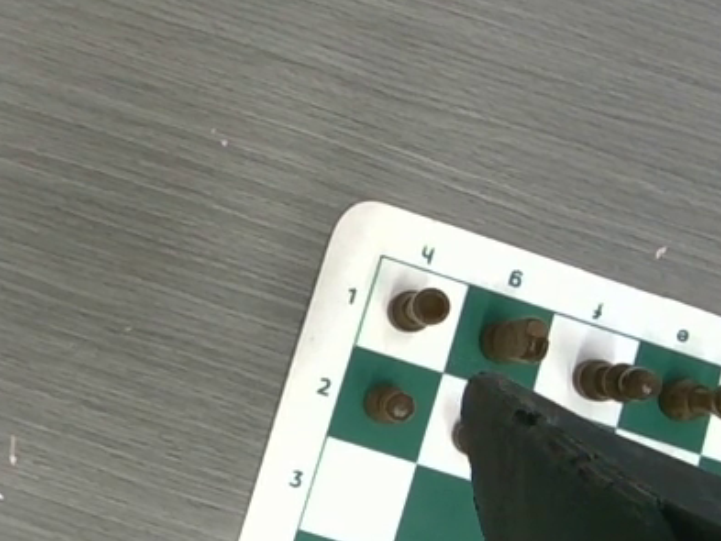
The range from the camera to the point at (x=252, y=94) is 32 cm.
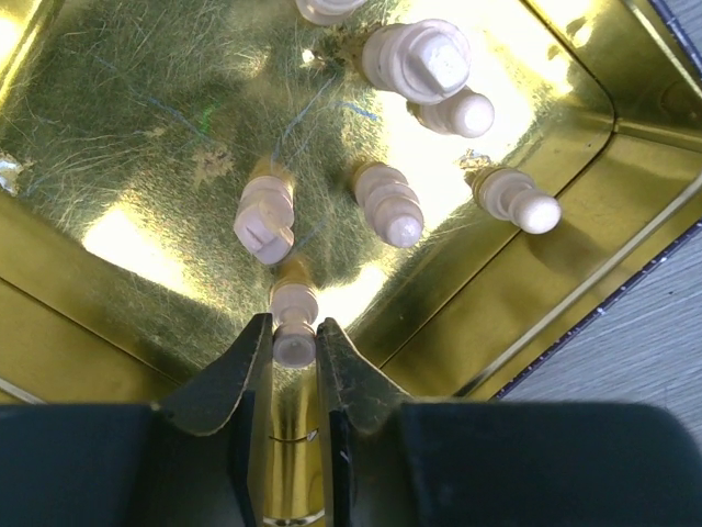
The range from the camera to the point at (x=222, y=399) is 8 cm.
